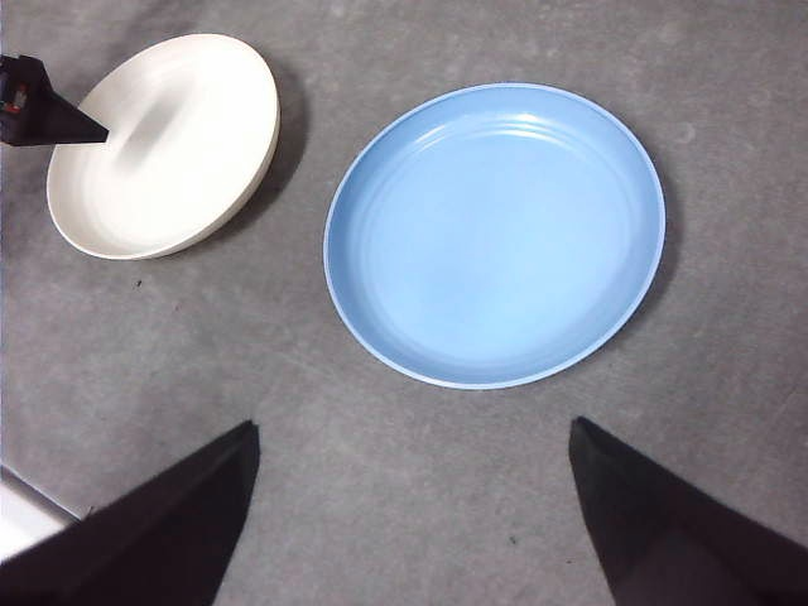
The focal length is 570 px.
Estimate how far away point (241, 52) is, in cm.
44.0
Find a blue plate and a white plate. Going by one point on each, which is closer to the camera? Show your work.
Blue plate: pixel (495, 232), depth ~ 35.6 cm
White plate: pixel (164, 138), depth ~ 46.1 cm
Depths: 35.6 < 46.1
Answer: blue plate
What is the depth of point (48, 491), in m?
0.378
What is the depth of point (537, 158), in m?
0.365
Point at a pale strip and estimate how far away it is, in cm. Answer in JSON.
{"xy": [19, 511], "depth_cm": 37.7}
